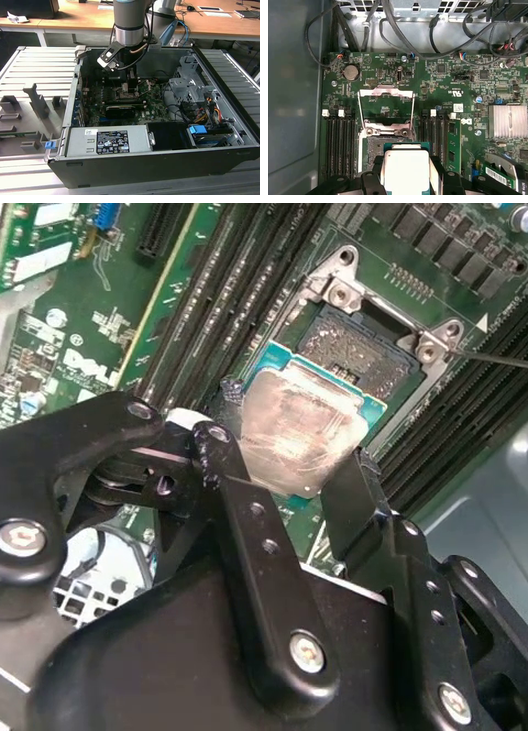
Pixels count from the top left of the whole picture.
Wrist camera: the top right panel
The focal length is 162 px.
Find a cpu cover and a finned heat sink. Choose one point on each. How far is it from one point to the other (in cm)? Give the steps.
Cpu cover: at (386, 92), depth ~ 21.7 cm
Finned heat sink: at (508, 119), depth ~ 20.3 cm
Gap across the image ~ 15.9 cm
Depth gap = 21.7 - 20.3 = 1.4 cm
Distance = sqrt(gap across the image**2 + depth gap**2) = sqrt(15.9**2 + 1.4**2) = 16.0 cm
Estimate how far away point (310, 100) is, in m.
0.194
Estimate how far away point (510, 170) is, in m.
0.150
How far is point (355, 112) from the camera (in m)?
0.216
